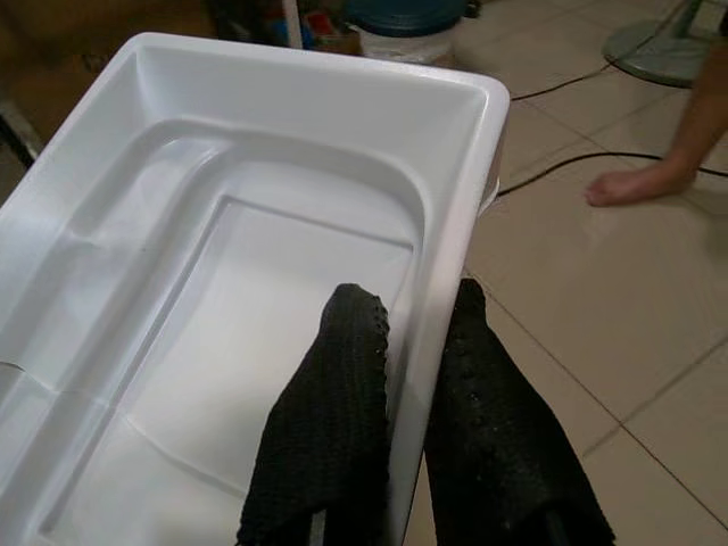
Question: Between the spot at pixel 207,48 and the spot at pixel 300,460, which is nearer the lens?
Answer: The spot at pixel 300,460.

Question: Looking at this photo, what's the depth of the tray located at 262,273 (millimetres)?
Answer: 131 mm.

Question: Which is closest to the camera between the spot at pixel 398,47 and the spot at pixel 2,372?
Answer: The spot at pixel 2,372.

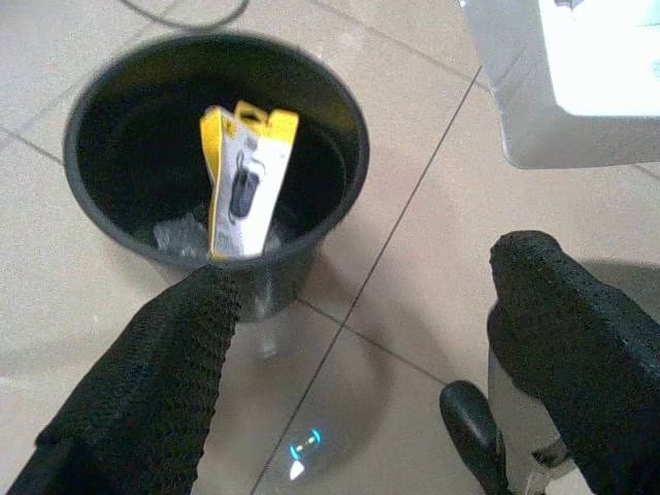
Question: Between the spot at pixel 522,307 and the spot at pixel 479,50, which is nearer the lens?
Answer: The spot at pixel 522,307.

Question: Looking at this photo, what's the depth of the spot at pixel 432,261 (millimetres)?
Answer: 658 mm.

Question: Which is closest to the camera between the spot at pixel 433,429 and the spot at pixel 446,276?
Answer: The spot at pixel 433,429.

